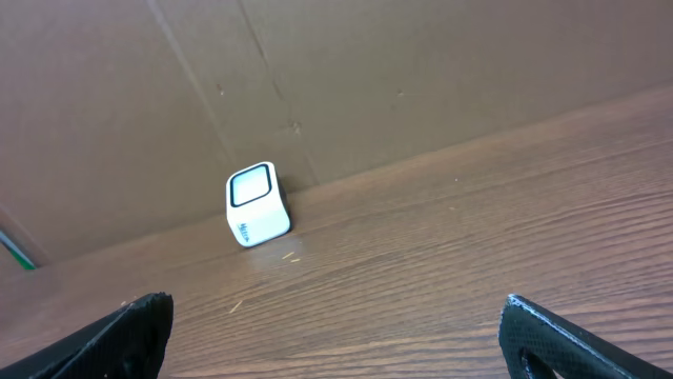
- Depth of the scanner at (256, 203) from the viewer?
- 532mm
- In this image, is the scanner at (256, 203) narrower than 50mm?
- No
